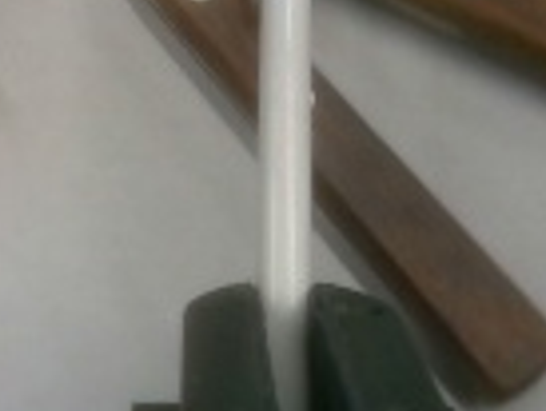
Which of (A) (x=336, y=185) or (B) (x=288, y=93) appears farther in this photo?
(A) (x=336, y=185)

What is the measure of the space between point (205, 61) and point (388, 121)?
3.5cm

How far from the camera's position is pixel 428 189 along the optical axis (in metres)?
0.158

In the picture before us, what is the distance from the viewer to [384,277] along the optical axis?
14.8 centimetres

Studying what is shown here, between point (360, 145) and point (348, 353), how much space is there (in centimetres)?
7.1

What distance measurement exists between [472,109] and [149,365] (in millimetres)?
75

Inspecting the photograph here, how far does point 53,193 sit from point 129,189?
0.044ft

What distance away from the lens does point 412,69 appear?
0.541 feet

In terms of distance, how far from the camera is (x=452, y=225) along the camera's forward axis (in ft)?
0.478

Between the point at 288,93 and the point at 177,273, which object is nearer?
the point at 288,93

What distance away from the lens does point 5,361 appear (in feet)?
0.467

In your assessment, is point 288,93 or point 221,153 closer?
point 288,93

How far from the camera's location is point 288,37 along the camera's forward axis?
9.5 centimetres

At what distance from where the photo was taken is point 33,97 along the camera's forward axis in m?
0.157

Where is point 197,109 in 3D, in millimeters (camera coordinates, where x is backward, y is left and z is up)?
(-159, 14, 17)

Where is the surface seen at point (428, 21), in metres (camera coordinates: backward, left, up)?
(-0.162, -0.027, 0.032)

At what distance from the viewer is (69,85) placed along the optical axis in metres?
0.158

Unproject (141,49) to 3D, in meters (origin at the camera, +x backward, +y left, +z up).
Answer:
(-0.161, 0.024, 0.028)

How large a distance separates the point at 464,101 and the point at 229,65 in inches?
1.74

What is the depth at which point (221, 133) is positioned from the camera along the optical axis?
6.21 inches

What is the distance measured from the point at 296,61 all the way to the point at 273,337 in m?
0.029
